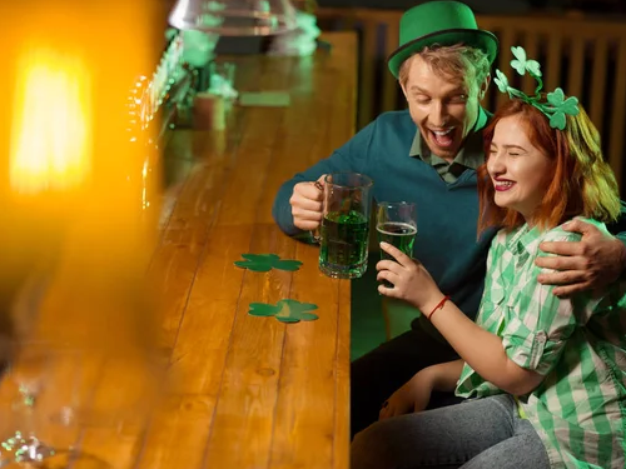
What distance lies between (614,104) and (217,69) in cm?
217

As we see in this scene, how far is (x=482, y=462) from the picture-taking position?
2.14m

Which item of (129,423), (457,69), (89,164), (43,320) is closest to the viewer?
(129,423)

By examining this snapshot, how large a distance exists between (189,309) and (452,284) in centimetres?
79

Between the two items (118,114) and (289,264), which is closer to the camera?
(289,264)

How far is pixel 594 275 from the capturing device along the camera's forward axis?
2088 mm

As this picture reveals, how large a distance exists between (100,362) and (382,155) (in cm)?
108

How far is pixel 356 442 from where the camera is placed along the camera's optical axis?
7.48ft

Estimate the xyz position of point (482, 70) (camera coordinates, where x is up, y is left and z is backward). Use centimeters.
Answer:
(41, -42, -269)

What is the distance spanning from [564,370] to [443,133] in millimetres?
738

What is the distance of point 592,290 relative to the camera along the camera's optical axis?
2.10 meters

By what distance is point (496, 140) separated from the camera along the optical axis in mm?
2259

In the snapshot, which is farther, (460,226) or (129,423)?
(460,226)

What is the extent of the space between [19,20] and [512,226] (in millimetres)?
1510

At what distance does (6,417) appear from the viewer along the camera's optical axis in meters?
1.70

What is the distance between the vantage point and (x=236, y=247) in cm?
265

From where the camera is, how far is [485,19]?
536cm

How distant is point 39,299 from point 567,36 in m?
3.76

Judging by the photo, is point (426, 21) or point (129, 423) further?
point (426, 21)

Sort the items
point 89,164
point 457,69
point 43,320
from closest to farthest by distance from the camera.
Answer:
point 43,320 → point 457,69 → point 89,164

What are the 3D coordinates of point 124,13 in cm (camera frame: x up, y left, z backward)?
(85, 72, -411)

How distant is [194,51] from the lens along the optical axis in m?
4.16

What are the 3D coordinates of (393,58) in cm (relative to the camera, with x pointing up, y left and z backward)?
(44, -20, -271)
